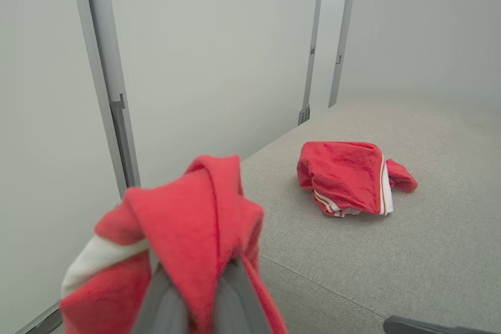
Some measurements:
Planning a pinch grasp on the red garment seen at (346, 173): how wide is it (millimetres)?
113 millimetres

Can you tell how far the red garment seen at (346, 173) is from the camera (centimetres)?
46.9 centimetres

